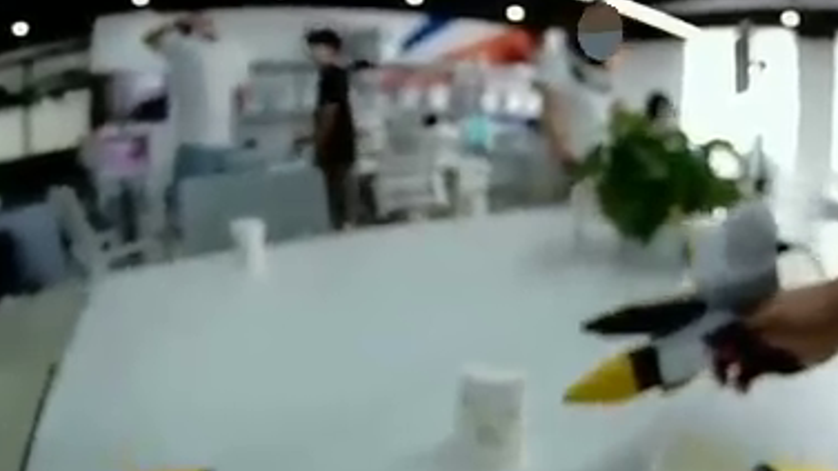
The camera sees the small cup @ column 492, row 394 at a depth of 360 millimetres.
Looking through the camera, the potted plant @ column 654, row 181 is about 817 millimetres away.
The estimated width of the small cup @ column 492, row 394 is 54 millimetres.
